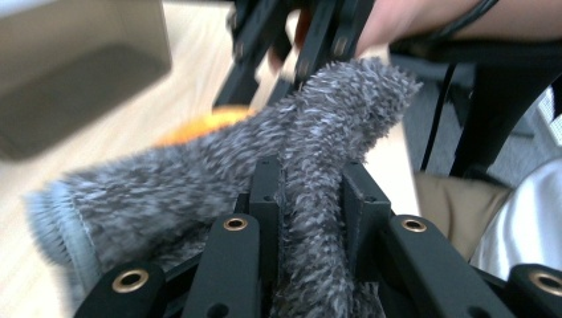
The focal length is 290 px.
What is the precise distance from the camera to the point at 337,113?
3.64 inches

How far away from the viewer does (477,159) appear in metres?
0.476

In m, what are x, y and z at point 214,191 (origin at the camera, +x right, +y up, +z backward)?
(-0.020, -0.009, -0.084)

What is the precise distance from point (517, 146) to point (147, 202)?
146.3 centimetres

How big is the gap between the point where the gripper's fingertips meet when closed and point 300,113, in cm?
3.0

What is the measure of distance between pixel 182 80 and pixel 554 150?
1.450 m

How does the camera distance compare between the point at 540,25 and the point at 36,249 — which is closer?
the point at 36,249

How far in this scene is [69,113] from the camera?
0.299 m

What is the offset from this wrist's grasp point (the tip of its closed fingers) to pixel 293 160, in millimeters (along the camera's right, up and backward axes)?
(-6, 7, 27)

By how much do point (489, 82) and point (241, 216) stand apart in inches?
17.33

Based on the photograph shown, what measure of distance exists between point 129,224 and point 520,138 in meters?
1.512

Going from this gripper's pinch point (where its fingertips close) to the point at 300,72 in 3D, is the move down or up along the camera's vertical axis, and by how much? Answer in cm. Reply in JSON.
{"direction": "up", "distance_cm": 5.4}

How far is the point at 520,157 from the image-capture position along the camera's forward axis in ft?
3.673

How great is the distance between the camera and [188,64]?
36.1 cm

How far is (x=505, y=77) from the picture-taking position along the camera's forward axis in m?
0.368

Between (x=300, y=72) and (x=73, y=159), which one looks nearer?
(x=300, y=72)

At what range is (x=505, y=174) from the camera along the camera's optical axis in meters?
1.067

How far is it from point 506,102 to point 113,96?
50.5cm

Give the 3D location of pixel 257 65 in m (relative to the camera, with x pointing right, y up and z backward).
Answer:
(-0.015, 0.059, -0.179)

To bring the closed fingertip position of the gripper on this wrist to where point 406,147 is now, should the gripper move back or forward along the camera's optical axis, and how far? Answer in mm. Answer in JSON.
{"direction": "forward", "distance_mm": 169}

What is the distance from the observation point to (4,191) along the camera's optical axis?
239mm

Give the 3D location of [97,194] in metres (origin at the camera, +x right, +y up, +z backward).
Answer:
(-0.050, -0.009, -0.078)

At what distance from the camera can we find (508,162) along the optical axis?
1.104 m

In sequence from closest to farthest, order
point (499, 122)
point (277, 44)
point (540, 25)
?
1. point (277, 44)
2. point (540, 25)
3. point (499, 122)

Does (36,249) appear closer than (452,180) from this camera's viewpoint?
Yes

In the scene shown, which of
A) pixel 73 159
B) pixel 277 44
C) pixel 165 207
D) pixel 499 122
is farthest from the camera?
pixel 499 122
